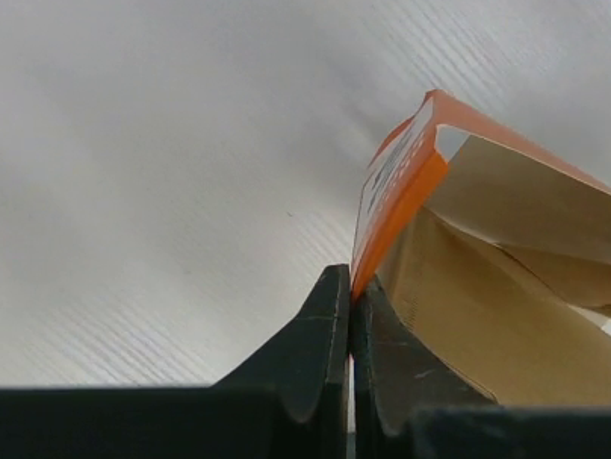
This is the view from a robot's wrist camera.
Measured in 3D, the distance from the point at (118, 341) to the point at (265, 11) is 18 centimetres.
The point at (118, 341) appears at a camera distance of 32 centimetres.
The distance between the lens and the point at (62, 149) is 29 centimetres.
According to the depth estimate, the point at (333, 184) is 31 centimetres from the camera.
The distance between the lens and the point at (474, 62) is 30 centimetres.
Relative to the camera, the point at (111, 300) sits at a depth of 31 centimetres.
